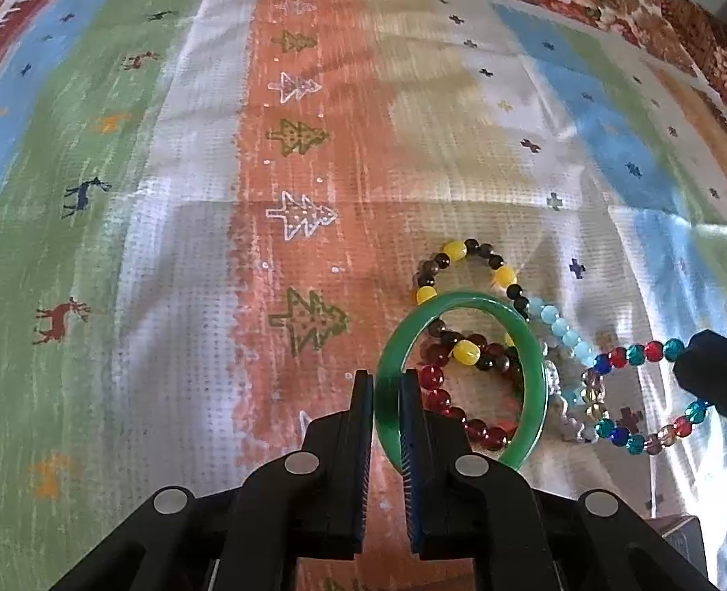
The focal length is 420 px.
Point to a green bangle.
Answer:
(534, 372)

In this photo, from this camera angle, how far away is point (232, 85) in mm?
293

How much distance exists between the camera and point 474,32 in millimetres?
412

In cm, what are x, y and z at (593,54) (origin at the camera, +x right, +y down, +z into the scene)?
(34.4, -36.3, 48.8)

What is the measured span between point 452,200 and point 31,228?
282 millimetres

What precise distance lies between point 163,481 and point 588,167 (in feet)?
1.295

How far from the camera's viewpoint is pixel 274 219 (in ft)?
0.803

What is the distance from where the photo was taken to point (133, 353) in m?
0.187

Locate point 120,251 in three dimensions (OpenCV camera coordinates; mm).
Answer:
(-139, -24, 210)

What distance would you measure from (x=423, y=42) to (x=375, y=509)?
16.23 inches

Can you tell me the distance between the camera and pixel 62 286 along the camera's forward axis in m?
0.192

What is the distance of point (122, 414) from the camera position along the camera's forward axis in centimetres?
17.3

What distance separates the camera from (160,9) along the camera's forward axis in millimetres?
327

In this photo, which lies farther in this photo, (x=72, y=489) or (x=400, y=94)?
(x=400, y=94)

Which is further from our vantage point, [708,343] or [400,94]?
[400,94]

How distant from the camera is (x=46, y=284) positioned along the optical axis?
7.47 inches

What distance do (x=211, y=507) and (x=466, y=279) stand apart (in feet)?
0.692

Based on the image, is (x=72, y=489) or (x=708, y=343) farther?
(x=72, y=489)
